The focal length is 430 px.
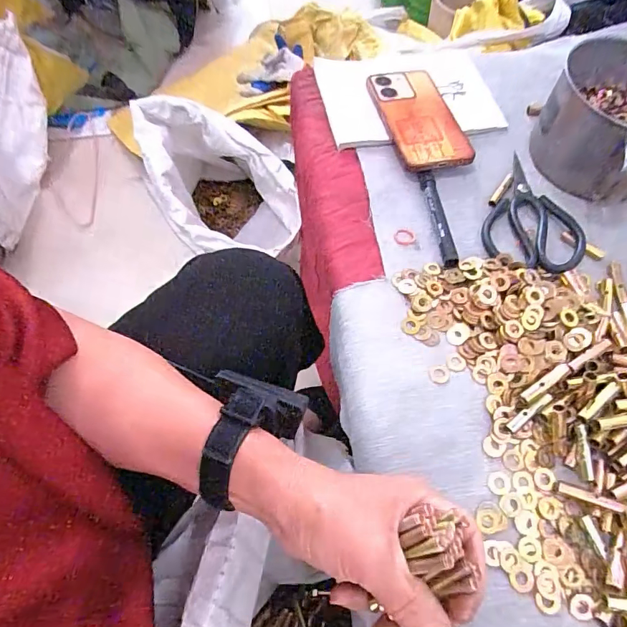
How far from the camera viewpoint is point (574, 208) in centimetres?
42.4

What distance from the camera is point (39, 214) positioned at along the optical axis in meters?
0.958

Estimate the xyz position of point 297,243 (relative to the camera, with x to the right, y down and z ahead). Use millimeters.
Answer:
(-23, -111, 701)

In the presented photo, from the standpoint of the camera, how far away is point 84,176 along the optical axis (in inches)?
38.70

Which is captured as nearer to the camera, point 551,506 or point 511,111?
point 551,506

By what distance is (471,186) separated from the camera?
0.442m

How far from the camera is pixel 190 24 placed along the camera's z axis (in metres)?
1.089

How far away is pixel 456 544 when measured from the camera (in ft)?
0.730

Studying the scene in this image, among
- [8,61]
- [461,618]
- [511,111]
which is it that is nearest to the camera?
[461,618]

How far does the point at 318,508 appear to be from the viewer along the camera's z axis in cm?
23.7

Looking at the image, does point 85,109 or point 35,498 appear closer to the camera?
point 35,498

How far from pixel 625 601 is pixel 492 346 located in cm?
19.3

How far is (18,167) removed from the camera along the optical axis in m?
0.961

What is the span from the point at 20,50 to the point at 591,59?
0.942m

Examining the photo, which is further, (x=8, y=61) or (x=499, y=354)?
(x=8, y=61)

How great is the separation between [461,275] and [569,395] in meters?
0.136

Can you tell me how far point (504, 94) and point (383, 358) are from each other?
0.389 metres

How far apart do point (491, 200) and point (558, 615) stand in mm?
360

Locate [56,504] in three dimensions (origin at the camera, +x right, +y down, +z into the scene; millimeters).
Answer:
(-154, 116, 270)

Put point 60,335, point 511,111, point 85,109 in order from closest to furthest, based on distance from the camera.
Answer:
point 60,335 → point 511,111 → point 85,109

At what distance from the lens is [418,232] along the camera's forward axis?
0.420 meters

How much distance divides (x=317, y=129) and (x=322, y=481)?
1.260 ft

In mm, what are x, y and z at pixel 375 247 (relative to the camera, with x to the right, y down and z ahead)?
(61, -63, 415)
